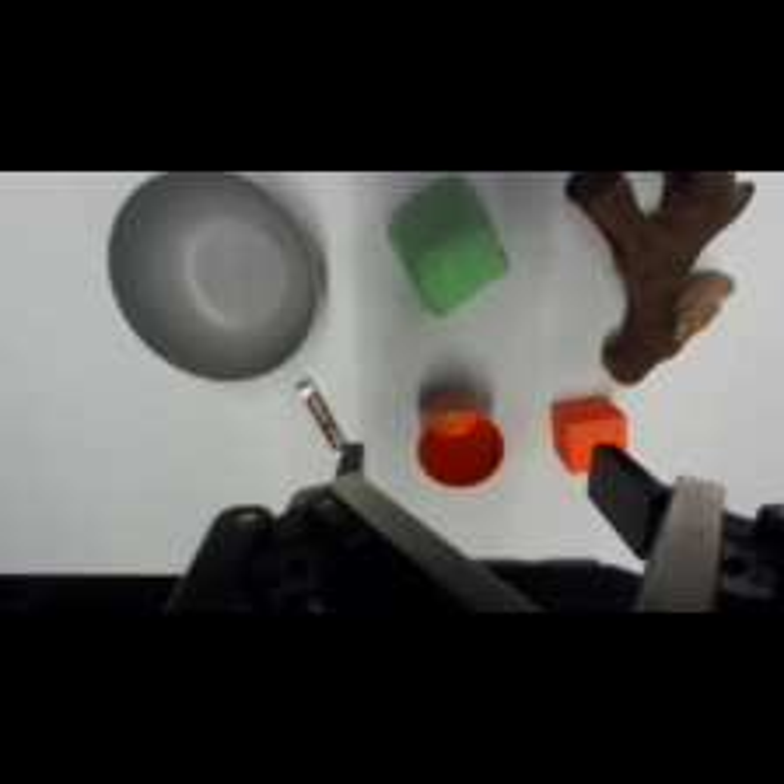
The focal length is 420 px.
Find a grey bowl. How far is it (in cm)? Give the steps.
Pixel: (204, 267)
Opposite edges: (146, 342), (279, 208)
Span in the image = √((279 - 146)² + (342 - 208)²) = 189 px
True span ≈ 16.7 cm
Depth = focal length × true span / span in the image = 420 × 16.7 / 189 = 37.1 cm
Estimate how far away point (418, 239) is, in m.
0.358
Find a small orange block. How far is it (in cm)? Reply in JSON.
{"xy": [579, 425], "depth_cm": 40.3}
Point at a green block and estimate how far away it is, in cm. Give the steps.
Pixel: (446, 243)
Opposite edges: (417, 199), (478, 290)
Span in the image = √((478 - 417)² + (290 - 199)²) = 110 px
True span ≈ 9.5 cm
Depth = focal length × true span / span in the image = 420 × 9.5 / 110 = 36.3 cm
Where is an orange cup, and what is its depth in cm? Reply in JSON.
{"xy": [460, 446], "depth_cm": 43.7}
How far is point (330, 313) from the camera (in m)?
0.417
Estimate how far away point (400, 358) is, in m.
0.434
